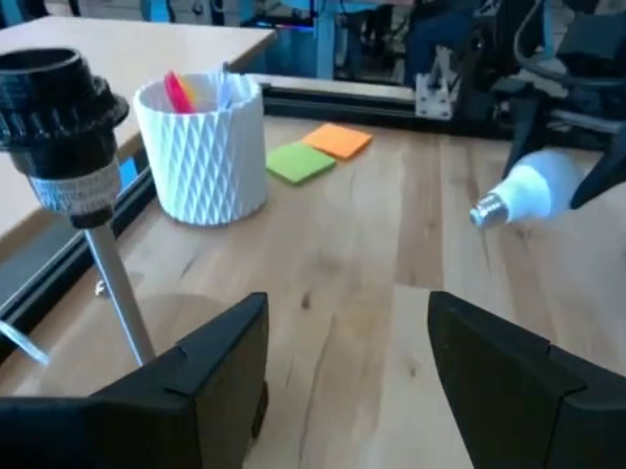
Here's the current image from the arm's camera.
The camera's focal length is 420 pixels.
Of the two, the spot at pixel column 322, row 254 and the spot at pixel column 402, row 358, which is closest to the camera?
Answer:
spot at pixel column 402, row 358
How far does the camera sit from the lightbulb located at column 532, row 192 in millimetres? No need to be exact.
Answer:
340
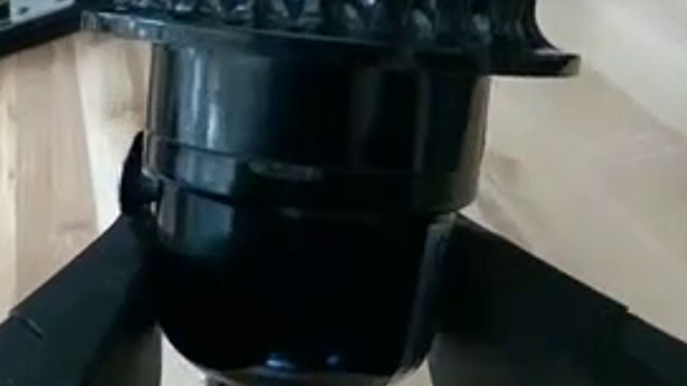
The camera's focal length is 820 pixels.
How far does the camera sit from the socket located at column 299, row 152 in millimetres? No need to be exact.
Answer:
82
